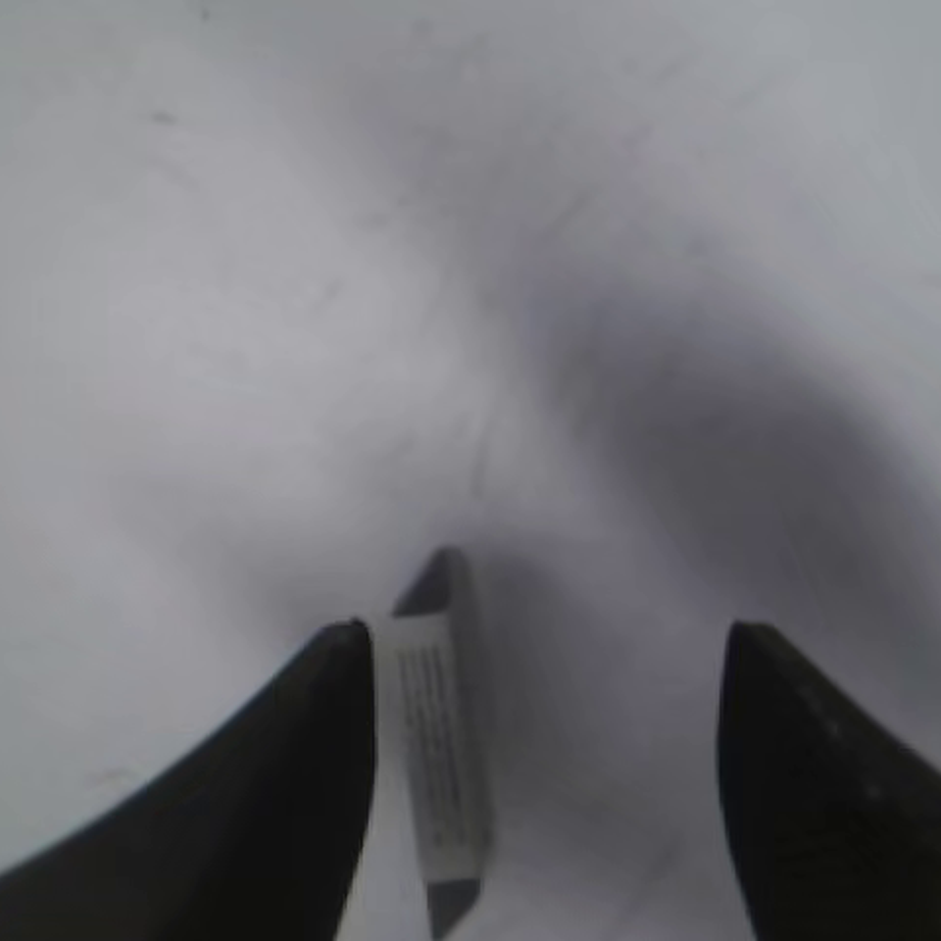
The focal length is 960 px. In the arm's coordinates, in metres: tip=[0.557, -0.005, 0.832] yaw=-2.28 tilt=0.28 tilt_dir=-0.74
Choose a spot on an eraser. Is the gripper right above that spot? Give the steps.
Eraser: at (438, 755)
Where the gripper would land: (534, 570)
Error right in the image: about -0.017 m
Error up in the image: about -0.031 m
Image right, in the arm's axes = (cos(yaw), sin(yaw)) = (cos(-2.28), sin(-2.28)) = (-0.651, -0.759)
Image up, in the arm's axes = (-sin(yaw), cos(yaw)) = (0.759, -0.651)
Move = error right * image right + error up * image up = -0.017 * (-0.651, -0.759) + (-0.031) * (0.759, -0.651) = (-0.012, 0.033) m
New position = tip + move = (0.557, -0.005) + (-0.012, 0.033) = (0.545, 0.028) m
Distance to move = sqrt((-0.012)^2 + 0.033^2) = 0.035 m
Lined up (within 0.02 m)? 0.035 >= 0.02, so no
